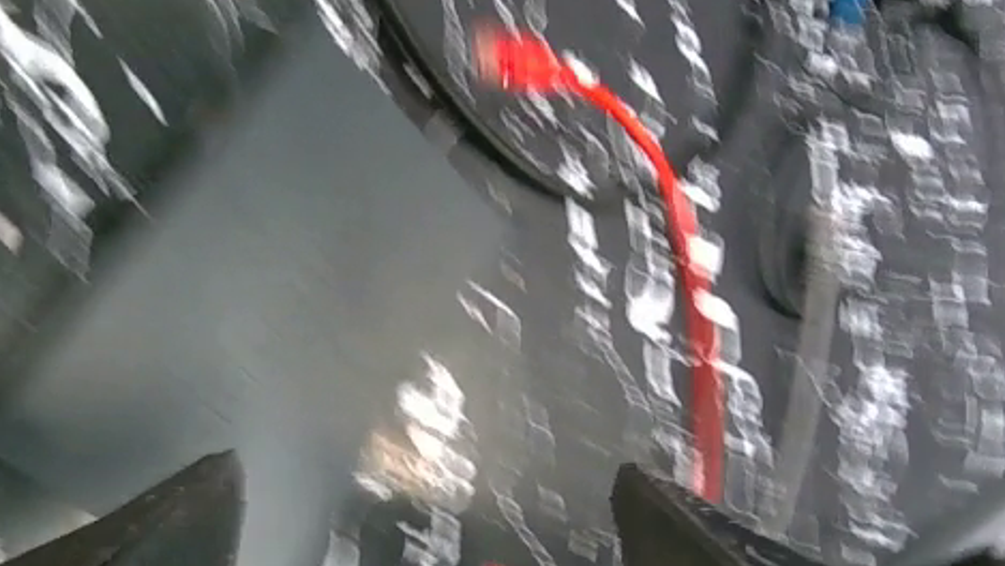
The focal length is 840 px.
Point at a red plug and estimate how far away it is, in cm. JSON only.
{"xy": [515, 61], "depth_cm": 33.6}
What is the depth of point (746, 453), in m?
0.420
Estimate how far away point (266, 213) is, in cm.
25.0
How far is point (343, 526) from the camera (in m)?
0.294
